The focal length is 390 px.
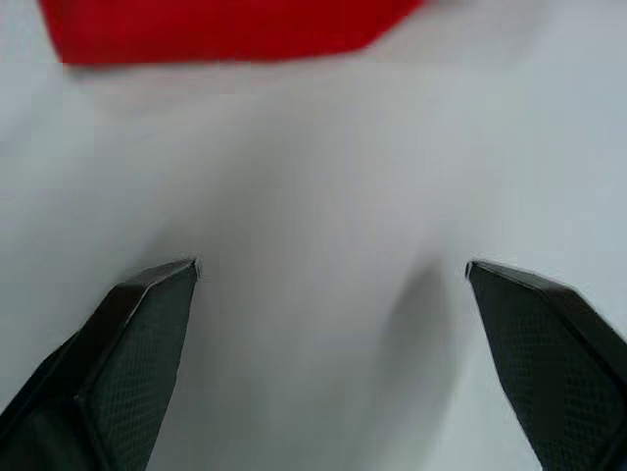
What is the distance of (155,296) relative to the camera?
0.074 metres

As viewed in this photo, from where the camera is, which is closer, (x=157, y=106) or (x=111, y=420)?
(x=111, y=420)

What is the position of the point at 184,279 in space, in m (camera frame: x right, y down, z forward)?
(-0.029, 0.010, 0.086)

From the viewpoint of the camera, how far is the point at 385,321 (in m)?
0.105

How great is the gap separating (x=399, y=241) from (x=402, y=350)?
0.030m

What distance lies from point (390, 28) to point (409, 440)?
0.132m

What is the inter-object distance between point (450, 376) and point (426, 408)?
1.1cm

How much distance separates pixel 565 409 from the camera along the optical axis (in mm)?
64

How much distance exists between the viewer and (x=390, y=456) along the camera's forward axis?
0.313 feet

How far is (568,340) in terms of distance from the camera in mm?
63

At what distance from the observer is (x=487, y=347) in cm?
10.7

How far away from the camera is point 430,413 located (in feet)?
0.328

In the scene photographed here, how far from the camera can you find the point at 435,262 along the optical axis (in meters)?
0.112

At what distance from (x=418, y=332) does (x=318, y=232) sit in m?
0.039

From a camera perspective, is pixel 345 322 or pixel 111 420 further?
pixel 345 322

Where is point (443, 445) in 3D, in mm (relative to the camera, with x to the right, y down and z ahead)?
(33, 55, 98)

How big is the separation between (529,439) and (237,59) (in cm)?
12.6

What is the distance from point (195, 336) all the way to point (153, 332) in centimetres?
2.2

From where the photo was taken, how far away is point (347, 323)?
0.338 ft

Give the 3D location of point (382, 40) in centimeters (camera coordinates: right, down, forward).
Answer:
(2.4, -6.8, 13.4)

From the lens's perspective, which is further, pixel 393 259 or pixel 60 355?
pixel 393 259
